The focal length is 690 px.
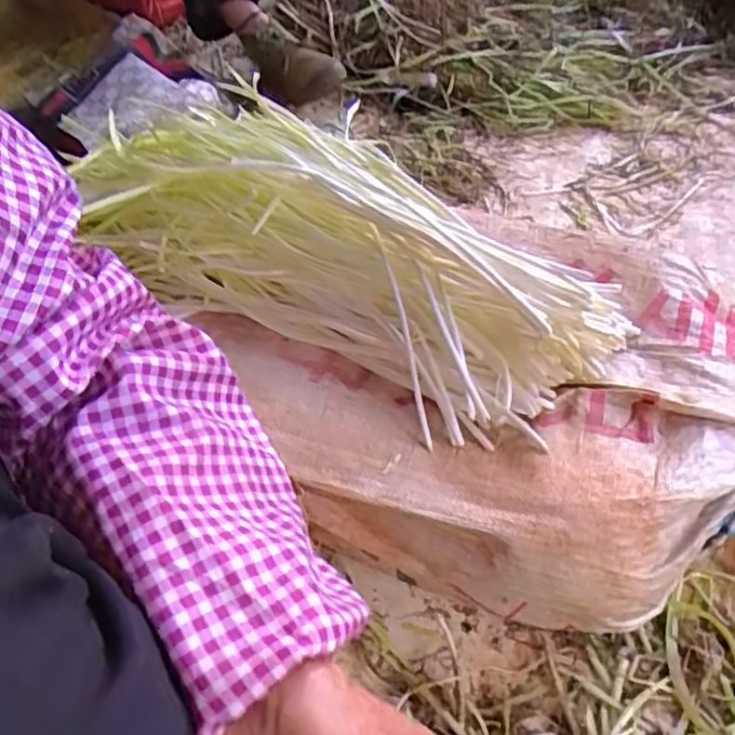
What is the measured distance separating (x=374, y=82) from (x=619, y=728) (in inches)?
38.99

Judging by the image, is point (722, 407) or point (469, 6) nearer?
point (722, 407)

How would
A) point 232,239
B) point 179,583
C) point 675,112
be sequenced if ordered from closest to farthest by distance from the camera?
point 179,583, point 232,239, point 675,112

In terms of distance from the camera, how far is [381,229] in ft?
1.828

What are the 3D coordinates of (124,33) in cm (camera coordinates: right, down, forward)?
(-41.6, -57.2, 117.5)

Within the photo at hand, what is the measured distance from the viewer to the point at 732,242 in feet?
2.785

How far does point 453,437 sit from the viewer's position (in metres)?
0.516

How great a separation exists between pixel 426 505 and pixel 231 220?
310mm

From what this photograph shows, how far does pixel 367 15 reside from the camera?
3.773 ft

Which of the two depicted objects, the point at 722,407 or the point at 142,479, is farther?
the point at 722,407

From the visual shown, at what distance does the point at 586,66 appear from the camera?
1.089 meters

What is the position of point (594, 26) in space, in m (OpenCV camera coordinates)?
(0.362, -0.545, 1.098)

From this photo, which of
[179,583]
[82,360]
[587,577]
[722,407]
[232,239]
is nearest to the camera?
[179,583]

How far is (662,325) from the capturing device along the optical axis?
57.0cm

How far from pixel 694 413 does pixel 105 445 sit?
408mm

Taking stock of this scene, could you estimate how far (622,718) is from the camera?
485 millimetres

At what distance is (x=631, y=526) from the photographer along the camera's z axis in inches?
17.38

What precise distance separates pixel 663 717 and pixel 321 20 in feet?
3.661

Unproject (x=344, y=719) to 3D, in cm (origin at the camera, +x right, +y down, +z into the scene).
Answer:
(-0.8, 12.3, 24.0)

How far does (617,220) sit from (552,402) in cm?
47.4

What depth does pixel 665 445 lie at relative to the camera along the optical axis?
49.0 cm

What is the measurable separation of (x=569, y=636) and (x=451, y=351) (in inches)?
9.52

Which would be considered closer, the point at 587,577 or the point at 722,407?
the point at 587,577
